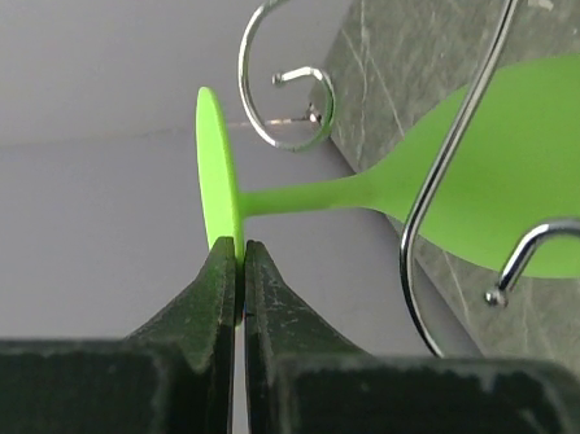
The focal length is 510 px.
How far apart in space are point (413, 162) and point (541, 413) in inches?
5.21

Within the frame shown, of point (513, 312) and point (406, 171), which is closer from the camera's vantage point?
point (406, 171)

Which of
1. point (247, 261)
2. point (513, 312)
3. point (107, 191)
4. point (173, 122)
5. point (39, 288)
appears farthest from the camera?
point (173, 122)

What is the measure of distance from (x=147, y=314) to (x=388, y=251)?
306mm

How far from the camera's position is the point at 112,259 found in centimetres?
49.4

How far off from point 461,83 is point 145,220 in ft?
1.159

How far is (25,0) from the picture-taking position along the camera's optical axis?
43.2cm

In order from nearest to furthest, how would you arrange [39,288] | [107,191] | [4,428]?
[4,428], [39,288], [107,191]

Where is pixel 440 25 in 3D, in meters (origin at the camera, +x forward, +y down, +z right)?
(0.519, -0.196, 0.153)

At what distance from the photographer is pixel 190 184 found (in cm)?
59.4

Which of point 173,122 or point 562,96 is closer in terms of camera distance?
point 562,96

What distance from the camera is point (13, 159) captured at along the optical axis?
1.731ft

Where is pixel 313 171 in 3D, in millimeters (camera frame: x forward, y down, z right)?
(688, -62, 31)

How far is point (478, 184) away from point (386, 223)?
513mm

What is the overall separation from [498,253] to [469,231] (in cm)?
1.3

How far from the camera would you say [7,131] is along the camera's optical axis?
524 millimetres

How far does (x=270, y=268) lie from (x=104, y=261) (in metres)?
0.414

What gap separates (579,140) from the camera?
6.07 inches

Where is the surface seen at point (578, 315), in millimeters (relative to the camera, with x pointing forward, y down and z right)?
(453, 83, 242)

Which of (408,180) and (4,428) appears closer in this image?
(4,428)

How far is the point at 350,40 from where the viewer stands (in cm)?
63.1

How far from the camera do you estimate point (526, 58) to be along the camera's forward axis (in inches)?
17.76

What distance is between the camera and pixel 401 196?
158 mm
